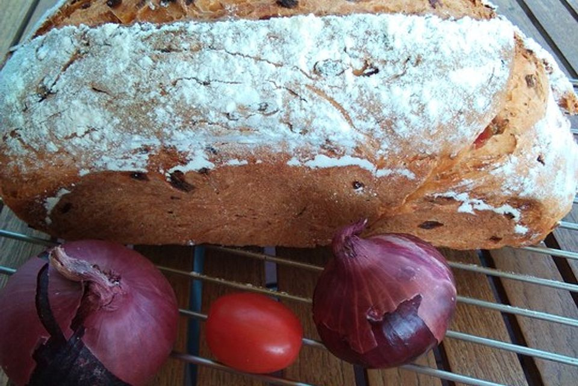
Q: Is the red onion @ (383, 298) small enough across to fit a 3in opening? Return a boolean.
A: true
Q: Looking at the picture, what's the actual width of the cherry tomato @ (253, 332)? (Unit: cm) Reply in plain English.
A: The width across the cherry tomato @ (253, 332) works out to 3.1cm.
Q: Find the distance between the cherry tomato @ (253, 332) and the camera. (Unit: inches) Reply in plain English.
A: The z-distance from the camera to the cherry tomato @ (253, 332) is 14.2in.
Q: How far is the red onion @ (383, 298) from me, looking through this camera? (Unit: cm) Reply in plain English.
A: Looking through the camera, the red onion @ (383, 298) is about 34.4cm away.
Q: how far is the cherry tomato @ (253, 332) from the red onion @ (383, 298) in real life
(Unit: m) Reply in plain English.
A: Measured in 3D, the distance from the red onion @ (383, 298) to the cherry tomato @ (253, 332) is 0.055m.
